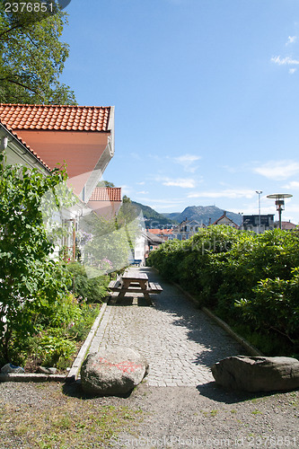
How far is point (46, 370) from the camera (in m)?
4.012
